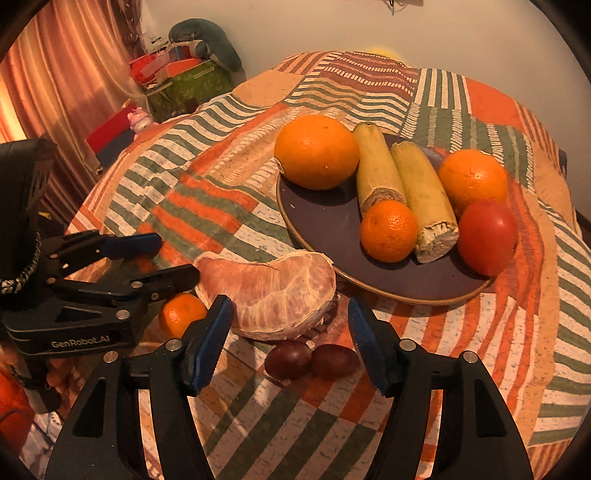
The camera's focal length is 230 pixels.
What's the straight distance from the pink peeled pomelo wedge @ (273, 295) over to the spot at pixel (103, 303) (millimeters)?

95 mm

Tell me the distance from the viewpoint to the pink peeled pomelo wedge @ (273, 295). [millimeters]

114 mm

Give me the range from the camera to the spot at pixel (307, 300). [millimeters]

108 mm

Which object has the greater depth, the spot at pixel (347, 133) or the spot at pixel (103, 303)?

The spot at pixel (347, 133)

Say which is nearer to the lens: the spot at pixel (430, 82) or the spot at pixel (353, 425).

The spot at pixel (353, 425)

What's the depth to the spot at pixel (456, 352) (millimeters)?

99 mm

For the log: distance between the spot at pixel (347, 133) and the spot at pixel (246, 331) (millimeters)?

147 mm

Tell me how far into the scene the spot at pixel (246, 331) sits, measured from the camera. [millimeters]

115 mm

